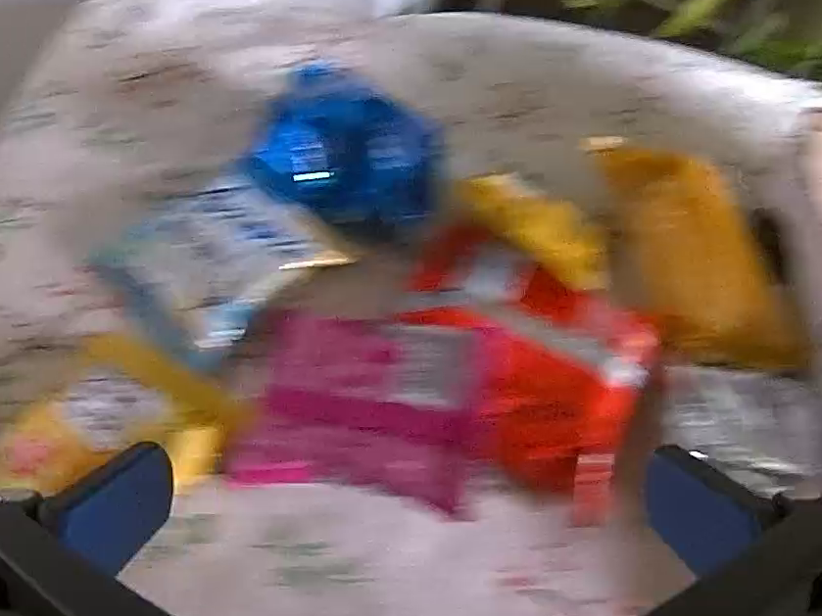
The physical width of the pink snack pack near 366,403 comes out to 67mm.
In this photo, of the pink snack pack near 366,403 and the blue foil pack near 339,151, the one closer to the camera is the pink snack pack.
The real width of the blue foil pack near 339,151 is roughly 56mm.
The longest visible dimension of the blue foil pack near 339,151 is 78mm.
